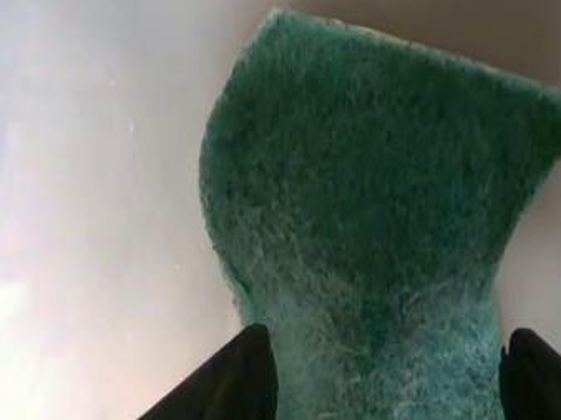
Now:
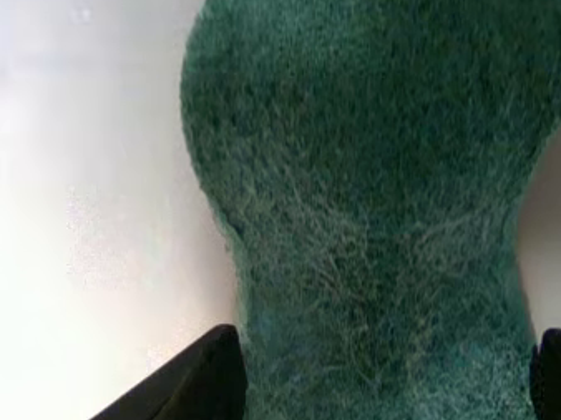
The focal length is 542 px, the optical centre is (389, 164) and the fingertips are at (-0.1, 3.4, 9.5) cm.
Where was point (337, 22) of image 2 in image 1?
[340, 112]
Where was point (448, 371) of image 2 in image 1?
[431, 418]
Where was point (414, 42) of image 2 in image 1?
[406, 131]
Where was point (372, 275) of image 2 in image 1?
[364, 333]
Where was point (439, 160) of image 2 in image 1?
[425, 233]
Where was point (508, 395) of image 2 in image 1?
out of view
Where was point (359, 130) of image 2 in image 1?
[357, 206]
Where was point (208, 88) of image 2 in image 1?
[224, 164]
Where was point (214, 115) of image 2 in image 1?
[229, 187]
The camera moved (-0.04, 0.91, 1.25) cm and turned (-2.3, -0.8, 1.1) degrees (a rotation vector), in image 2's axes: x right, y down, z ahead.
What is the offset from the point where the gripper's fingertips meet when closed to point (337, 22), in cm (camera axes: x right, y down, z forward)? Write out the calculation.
In image 1: (340, 112)
Lens distortion: small
Corrected for the turn = (340, 112) rotated by (2.3, 0.8, -1.1) degrees = (346, 91)
Shift in y = 91 - 22 = 69 px
Pixels from centre = 91 - 164 = -73 px
Depth = (focal length * move down - pixels from centre * move ahead) / shift = (542 * 0.91 - (-73) * 1.25) / 69 = (493.22 - (-91.25)) / 69 = 584.47 / 69 = 8.5 cm
Right of the camera = (x - centre x) * depth / focal length = (337 - 389) * 8.5 / 542 = -0.8 cm
Down from the camera = (y - centre y) * depth / focal length = (22 - 164) * 8.5 / 542 = -2.2 cm
Offset = (right, down, depth) - fingertips = (-0.8, -2.2, 8.5) - (-0.1, 3.4, 9.5) = (-0.7, -5.6, -1.0) cm
Would closing now pinch that exact spot? no
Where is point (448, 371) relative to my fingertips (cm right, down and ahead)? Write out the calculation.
In image 1: (431, 418)
Lens distortion: small, but the parallax is too slight for a reliable depth
Estimated depth ≈ 9.4 cm
Right of the camera = (x - centre x) * depth / focal length = (448 - 389) * 9.4 / 542 = 1.0 cm
Down from the camera = (y - centre y) * depth / focal length = (371 - 164) * 9.4 / 542 = 3.6 cm
Offset = (right, down, depth) - fingertips = (1.0, 3.6, 9.4) - (-0.1, 3.4, 9.5) = (1.1, 0.2, -0.1) cm
Would closing now pinch that exact spot? yes
